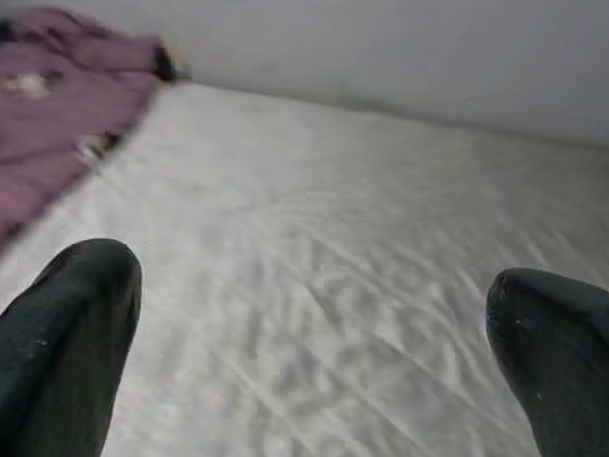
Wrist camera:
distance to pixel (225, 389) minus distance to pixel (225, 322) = -0.09 m
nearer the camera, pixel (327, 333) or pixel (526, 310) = Pixel (526, 310)
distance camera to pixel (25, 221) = 0.78 m
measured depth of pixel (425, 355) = 0.68 m
